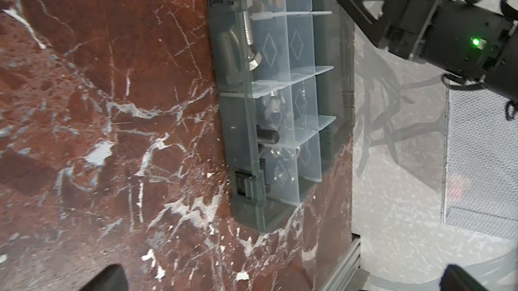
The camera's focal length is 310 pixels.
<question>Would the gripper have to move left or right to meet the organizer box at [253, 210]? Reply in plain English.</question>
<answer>Relative to the gripper, the organizer box at [253, 210] is on the left.</answer>
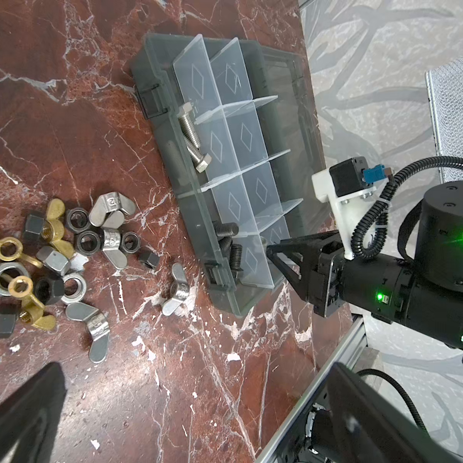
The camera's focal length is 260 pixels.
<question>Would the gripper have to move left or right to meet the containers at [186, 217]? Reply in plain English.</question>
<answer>Relative to the gripper, the containers at [186, 217] is on the left.</answer>
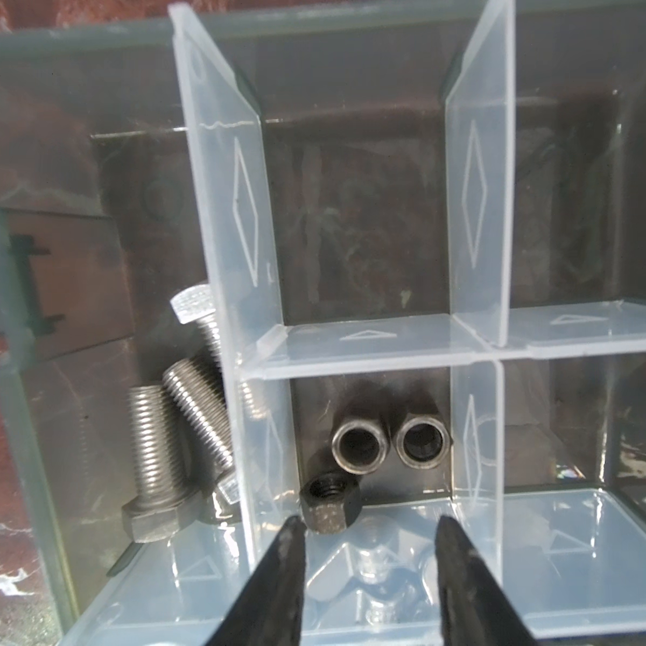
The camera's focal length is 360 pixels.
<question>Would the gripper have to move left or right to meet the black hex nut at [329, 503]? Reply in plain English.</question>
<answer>Relative to the gripper, the black hex nut at [329, 503] is on the left.</answer>
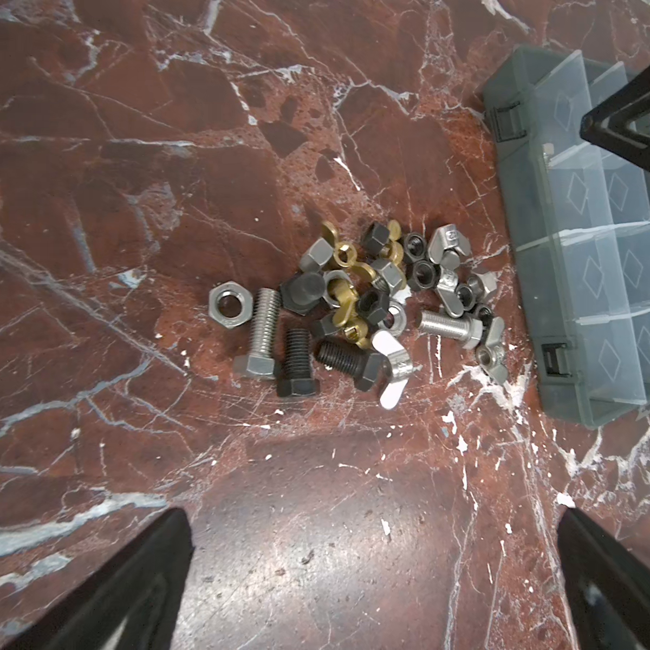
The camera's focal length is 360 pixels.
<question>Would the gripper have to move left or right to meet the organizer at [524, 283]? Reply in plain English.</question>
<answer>Relative to the gripper, the organizer at [524, 283] is on the right.</answer>
